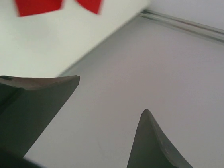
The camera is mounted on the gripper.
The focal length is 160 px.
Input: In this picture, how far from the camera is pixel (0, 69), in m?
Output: 0.40 m.
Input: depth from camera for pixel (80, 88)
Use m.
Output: 0.59 m.
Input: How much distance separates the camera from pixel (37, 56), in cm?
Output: 46 cm.
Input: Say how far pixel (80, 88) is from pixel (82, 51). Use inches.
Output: 6 in.
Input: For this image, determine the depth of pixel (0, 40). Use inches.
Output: 15 in.
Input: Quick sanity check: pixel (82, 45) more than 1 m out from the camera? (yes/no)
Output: No.
